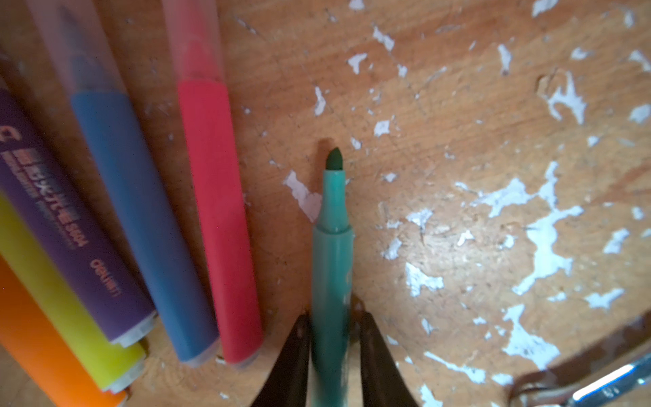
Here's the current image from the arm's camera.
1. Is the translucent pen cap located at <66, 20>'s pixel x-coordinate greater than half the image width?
no
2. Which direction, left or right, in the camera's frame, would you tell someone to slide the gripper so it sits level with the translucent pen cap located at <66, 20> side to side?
left
